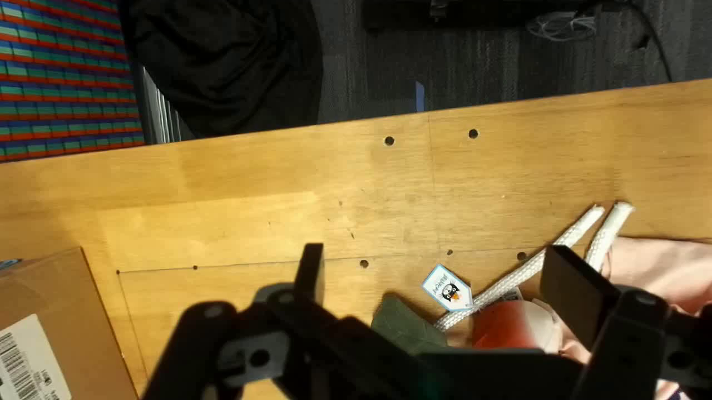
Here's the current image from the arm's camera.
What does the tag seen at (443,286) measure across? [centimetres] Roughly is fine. About 3 centimetres, judging by the image.
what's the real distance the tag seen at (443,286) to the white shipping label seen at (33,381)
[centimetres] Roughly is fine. Approximately 42 centimetres.
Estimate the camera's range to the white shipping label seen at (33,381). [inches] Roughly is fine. That's 16 inches.
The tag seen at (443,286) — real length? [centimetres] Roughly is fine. around 5 centimetres
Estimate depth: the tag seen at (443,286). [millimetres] Depth: 421 millimetres.
